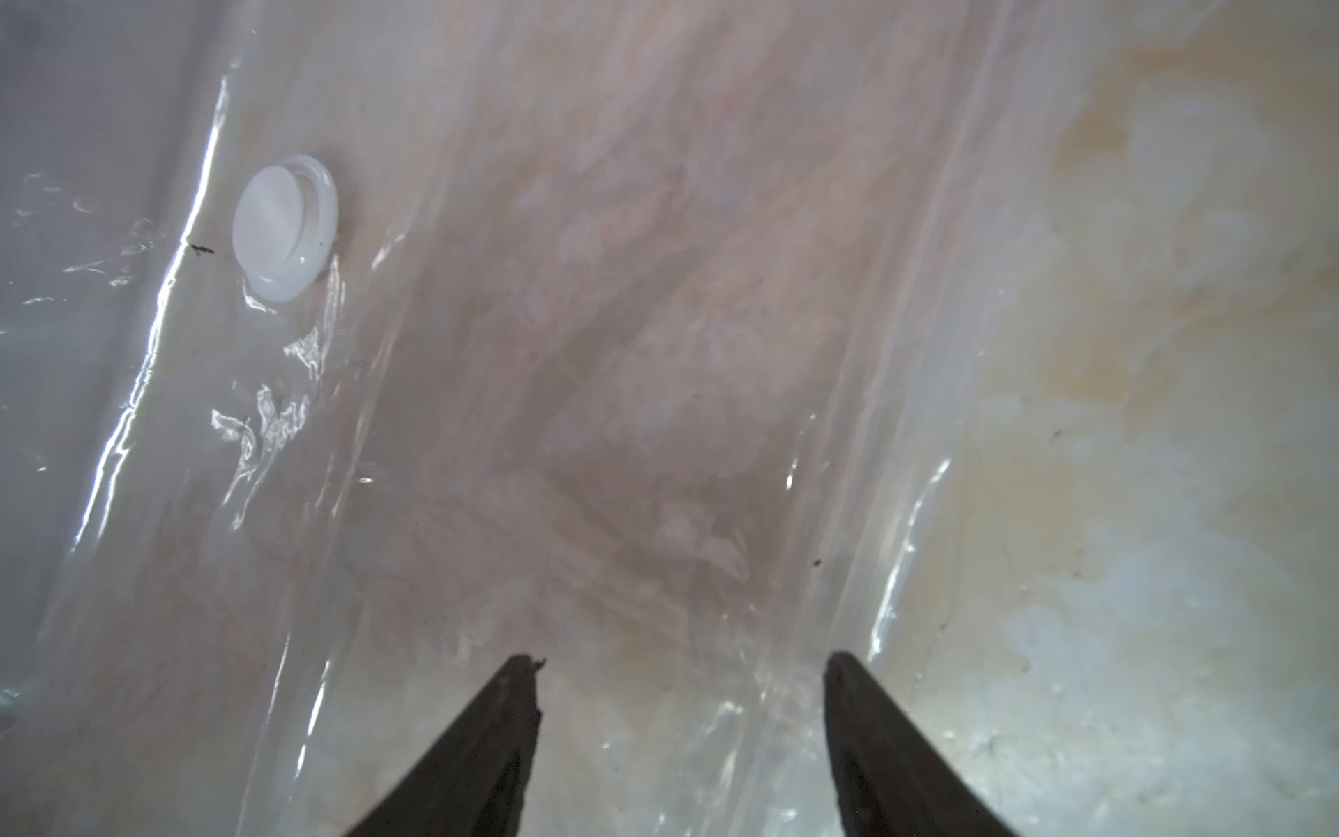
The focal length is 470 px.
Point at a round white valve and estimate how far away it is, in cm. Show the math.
Pixel: (286, 213)
Endpoints: (269, 300), (298, 155)
Size in pixels = sqrt((298 - 269)^2 + (300 - 155)^2) = 148 px
True size ≈ 5.9 cm
Distance from the camera = focal length * true size / size in pixels = 470 * 5.9 / 148 = 18.7 cm
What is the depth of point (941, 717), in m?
0.119
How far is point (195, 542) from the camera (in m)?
0.205
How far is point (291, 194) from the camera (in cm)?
19.7
